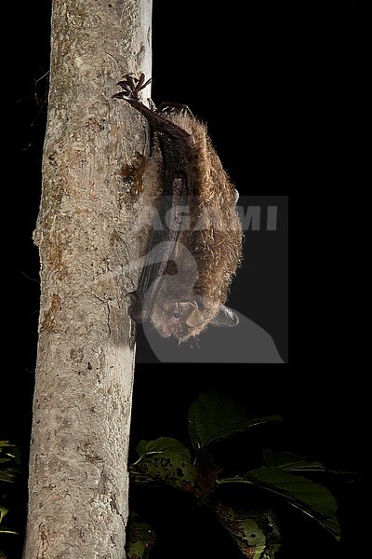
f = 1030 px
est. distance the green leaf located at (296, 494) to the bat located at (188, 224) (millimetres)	103
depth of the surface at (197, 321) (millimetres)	412
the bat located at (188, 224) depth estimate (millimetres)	371
